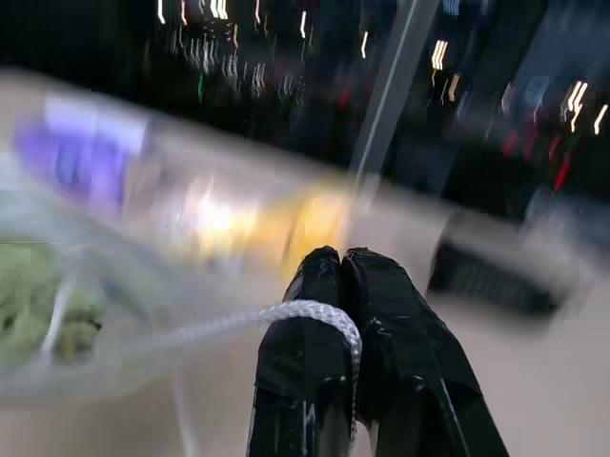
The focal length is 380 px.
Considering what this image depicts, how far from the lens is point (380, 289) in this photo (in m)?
0.07

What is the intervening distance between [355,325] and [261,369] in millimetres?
17

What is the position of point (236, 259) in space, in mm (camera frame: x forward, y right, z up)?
(388, -65, -32)

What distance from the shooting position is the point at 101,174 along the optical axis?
1.298 ft

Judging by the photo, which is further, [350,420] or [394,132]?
[394,132]

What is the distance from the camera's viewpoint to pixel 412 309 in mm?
65

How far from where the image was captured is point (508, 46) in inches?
34.01

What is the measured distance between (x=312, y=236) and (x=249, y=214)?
6.6 centimetres

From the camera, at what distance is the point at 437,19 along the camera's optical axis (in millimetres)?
859

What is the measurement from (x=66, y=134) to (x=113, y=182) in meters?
0.07

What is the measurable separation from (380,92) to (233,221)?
65.2cm

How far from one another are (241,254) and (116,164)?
0.539ft

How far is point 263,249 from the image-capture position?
1.258 feet

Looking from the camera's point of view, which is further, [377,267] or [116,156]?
[116,156]

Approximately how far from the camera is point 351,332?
0.201ft

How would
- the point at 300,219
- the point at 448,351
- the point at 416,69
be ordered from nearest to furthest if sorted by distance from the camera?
the point at 448,351, the point at 300,219, the point at 416,69

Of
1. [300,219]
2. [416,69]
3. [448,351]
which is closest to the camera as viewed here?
[448,351]

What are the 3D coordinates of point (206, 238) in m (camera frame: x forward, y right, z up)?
(0.377, -0.094, -0.010)

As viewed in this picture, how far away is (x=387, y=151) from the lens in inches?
36.06

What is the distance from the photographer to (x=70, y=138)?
397 mm

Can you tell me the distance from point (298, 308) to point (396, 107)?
90.9 centimetres

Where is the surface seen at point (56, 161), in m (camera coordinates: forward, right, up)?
(0.394, -0.259, 0.072)
